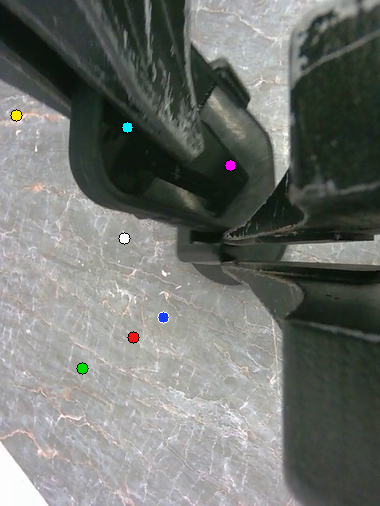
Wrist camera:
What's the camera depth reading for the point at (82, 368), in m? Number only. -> 0.395
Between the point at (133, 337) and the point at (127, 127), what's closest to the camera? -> point at (127, 127)
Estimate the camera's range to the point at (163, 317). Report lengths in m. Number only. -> 0.358
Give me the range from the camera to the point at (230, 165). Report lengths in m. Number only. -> 0.159
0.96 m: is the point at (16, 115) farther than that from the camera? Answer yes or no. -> no
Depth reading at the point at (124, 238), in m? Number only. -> 0.381
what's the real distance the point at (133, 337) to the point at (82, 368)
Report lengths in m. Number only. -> 0.087
